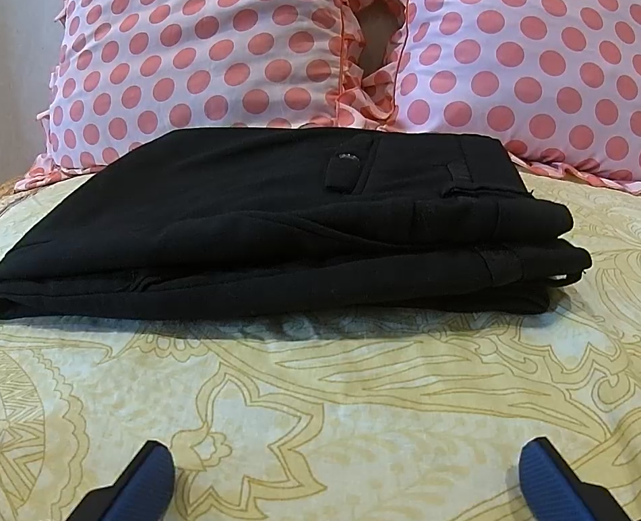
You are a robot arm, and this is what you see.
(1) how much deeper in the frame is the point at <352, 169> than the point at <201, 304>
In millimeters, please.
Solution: 95
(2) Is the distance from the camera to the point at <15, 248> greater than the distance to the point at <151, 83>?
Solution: No.
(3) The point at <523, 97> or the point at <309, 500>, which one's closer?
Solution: point at <309, 500>
